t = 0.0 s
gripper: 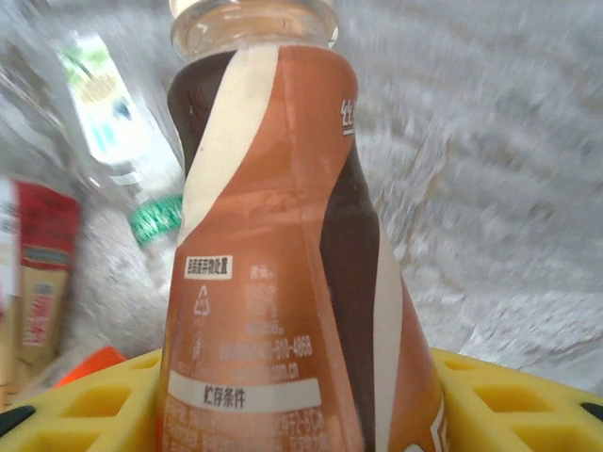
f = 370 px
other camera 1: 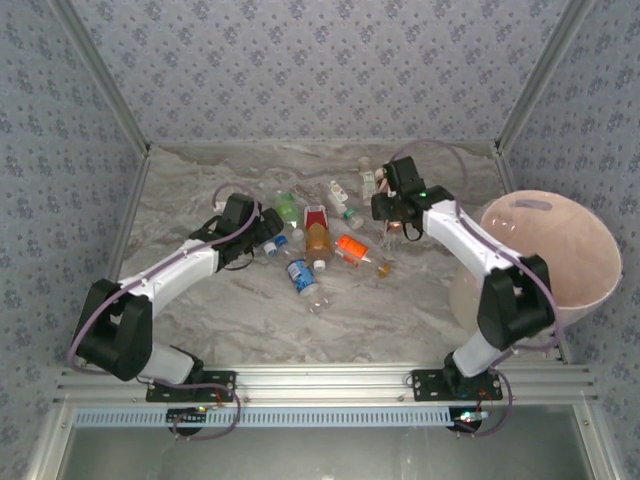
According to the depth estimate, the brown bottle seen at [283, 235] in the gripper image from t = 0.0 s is 0.066 m from the camera.
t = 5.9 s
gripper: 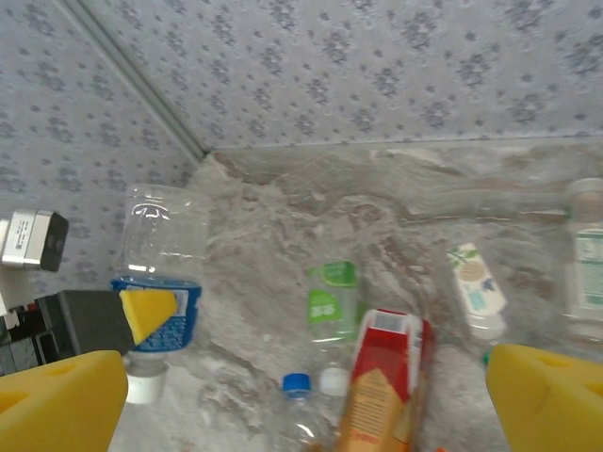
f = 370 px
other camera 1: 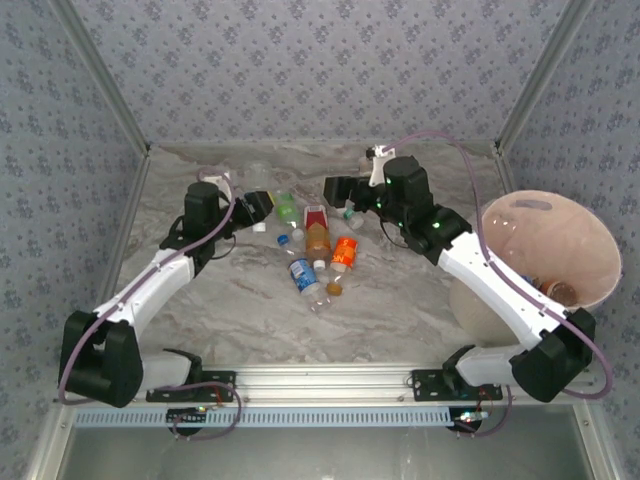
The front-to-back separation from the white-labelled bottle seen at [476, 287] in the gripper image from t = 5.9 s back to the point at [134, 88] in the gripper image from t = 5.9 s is 0.393 m.
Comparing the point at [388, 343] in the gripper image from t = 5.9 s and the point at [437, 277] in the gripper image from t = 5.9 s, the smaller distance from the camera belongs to the point at [388, 343] in the gripper image from t = 5.9 s.
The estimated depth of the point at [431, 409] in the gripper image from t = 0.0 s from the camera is 0.067 m.
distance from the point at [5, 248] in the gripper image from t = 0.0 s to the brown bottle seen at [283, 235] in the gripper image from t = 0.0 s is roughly 0.194 m
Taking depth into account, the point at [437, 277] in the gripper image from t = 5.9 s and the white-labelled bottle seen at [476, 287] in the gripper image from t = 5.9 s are 0.086 m apart.
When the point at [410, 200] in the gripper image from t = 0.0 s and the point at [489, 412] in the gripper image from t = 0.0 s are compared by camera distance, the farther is the point at [410, 200] in the gripper image from t = 0.0 s.
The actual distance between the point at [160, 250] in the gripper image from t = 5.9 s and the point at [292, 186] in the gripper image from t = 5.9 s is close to 0.383 m.
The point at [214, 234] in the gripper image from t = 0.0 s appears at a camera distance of 0.069 m.
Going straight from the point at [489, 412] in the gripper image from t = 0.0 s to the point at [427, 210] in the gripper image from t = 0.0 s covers 0.200 m.
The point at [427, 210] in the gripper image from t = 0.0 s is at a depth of 0.248 m.
